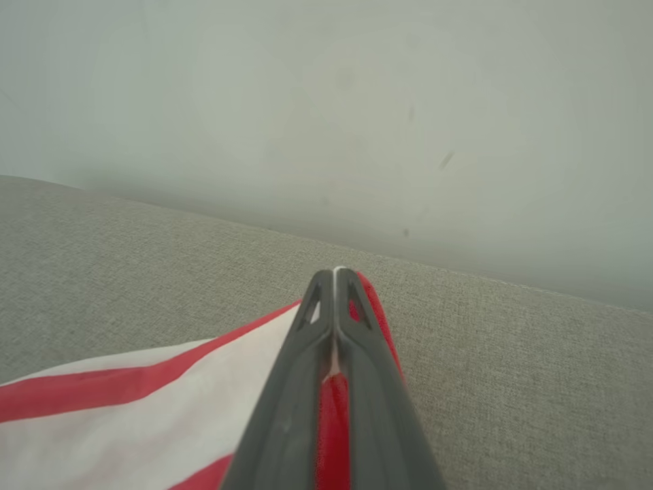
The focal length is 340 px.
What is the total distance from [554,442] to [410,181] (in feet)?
0.68

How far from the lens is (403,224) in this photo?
31.3cm

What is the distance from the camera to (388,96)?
263mm

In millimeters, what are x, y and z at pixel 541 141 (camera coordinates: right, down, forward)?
(164, -79, 244)

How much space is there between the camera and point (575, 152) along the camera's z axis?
24.1 cm

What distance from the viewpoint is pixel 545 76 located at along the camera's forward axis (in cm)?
22.1

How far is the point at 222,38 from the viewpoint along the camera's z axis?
0.924 feet

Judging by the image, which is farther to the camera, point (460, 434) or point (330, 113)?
point (330, 113)

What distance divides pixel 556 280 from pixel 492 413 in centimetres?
19.5

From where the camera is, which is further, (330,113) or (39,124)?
(39,124)

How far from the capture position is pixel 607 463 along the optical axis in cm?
13.1

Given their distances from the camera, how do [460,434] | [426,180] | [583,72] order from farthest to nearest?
[426,180] → [583,72] → [460,434]

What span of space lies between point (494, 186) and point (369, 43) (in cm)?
15.0

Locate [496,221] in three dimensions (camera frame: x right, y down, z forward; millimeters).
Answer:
(147, -20, 282)

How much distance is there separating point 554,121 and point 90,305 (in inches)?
13.25

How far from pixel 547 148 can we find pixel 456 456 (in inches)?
8.93

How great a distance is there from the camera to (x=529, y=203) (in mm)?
267

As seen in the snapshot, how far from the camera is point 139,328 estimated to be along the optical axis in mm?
193

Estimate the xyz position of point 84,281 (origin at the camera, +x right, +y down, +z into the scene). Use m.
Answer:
(-0.158, 0.024, 0.224)

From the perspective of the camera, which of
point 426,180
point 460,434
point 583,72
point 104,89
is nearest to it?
point 460,434

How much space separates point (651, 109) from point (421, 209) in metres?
0.17

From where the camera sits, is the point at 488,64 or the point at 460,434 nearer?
the point at 460,434

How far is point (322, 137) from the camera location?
29.7cm
